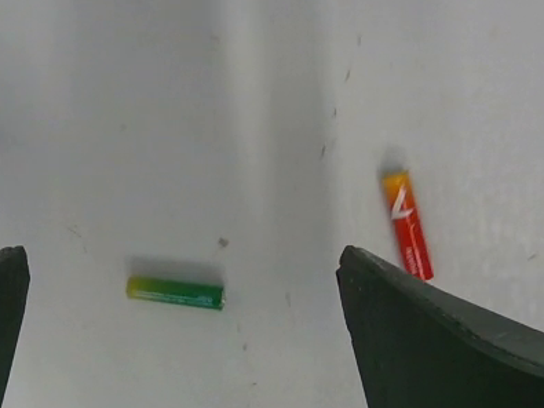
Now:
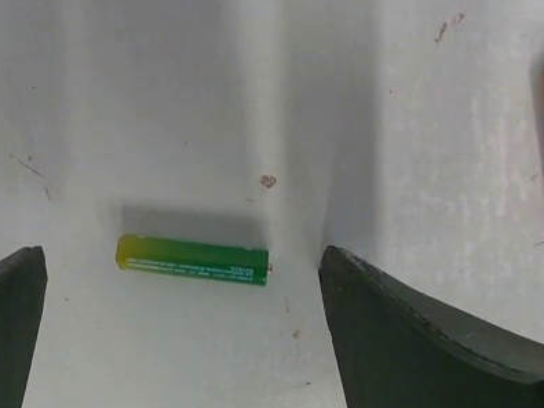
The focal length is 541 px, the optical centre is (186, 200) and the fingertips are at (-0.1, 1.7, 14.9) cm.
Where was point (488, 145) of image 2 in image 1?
[355, 219]
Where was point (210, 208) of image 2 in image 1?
[186, 259]
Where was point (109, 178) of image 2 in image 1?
[124, 239]
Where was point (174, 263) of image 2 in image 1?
[162, 294]
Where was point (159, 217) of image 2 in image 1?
[154, 265]
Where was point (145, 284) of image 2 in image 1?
[143, 309]
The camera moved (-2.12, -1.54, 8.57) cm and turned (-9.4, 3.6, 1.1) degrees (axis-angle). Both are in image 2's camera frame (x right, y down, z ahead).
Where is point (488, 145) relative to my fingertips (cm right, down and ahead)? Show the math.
Match in image 1: (355, 219)
Lens distortion: small
Corrected for the turn = (355, 219) rotated by (9.4, -3.6, -1.1) degrees = (319, 127)
Shift in x = 319 - 488 = -169 px
Pixels from centre = 319 - 186 = 133 px
Depth = (focal length * move right - pixels from centre * move ahead) / shift = (541 * (-2.12) - 133 * 8.57) / (-169) = (-1146.92 - 1139.81) / (-169) = -2286.73 / (-169) = 13.5 cm
Right of the camera = (x - centre x) * depth / focal length = (488 - 186) * 13.5 / 541 = 7.5 cm
Down from the camera = (y - centre y) * depth / focal length = (145 - 200) * 13.5 / 541 = -1.4 cm
From the fingertips = (right, down, depth) - fingertips = (7.5, -1.4, 13.5) - (-0.1, 1.7, 14.9) = (7.6, -3.1, -1.4) cm
Between the fingers? no
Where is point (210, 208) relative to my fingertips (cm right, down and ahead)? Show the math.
Match in image 1: (186, 259)
Lens distortion: small
Corrected for the turn = (186, 259) rotated by (9.4, -3.6, -1.1) degrees = (152, 170)
Shift in x = 152 - 210 = -58 px
Pixels from centre = 152 - 186 = -34 px
Depth = (focal length * move right - pixels from centre * move ahead) / shift = (541 * (-2.12) - (-34) * 8.57) / (-58) = (-1146.92 - (-291.38)) / (-58) = -855.54 / (-58) = 14.8 cm
Right of the camera = (x - centre x) * depth / focal length = (210 - 186) * 14.8 / 541 = 0.7 cm
Down from the camera = (y - centre y) * depth / focal length = (208 - 200) * 14.8 / 541 = 0.2 cm
From the fingertips = (right, down, depth) - fingertips = (0.7, 0.2, 14.8) - (-0.1, 1.7, 14.9) = (0.8, -1.5, -0.1) cm
Between the fingers? maybe
